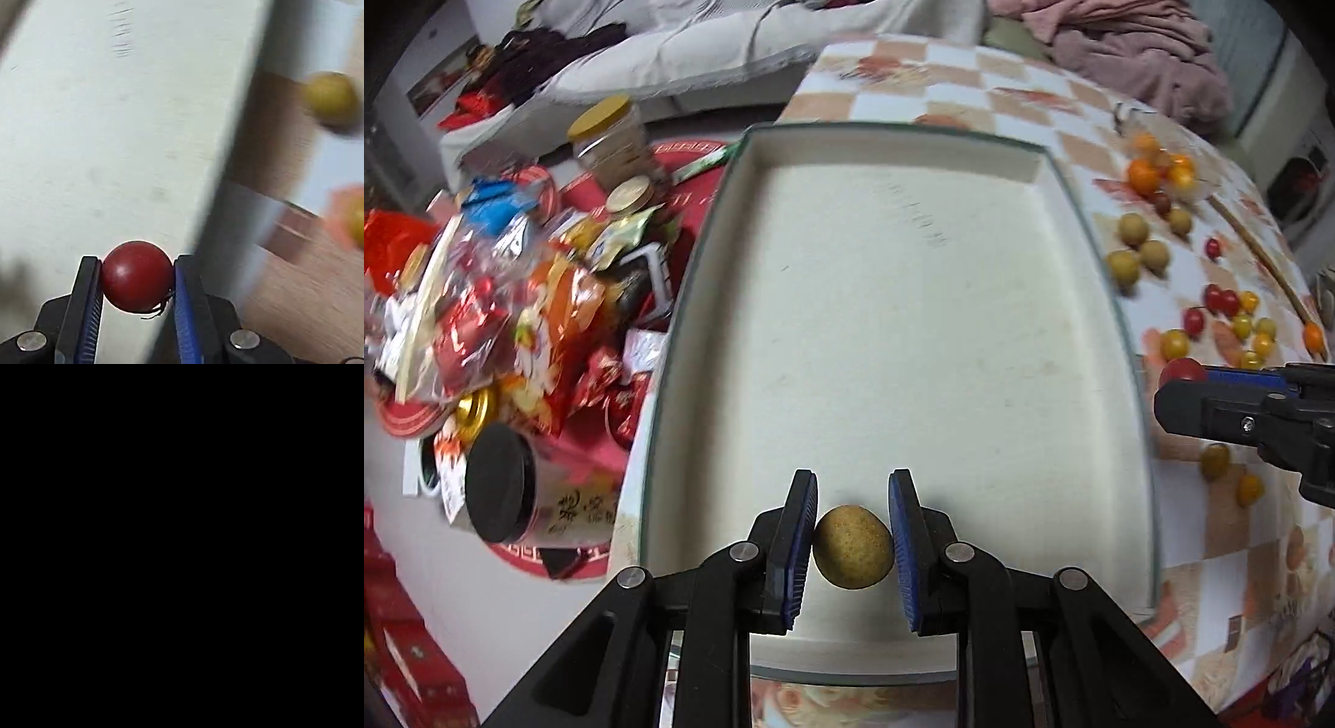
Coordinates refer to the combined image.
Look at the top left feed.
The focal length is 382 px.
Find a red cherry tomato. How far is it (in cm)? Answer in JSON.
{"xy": [136, 276], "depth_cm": 11.0}
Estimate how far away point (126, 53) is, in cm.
22.4
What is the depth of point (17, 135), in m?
0.237
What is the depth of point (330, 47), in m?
0.181
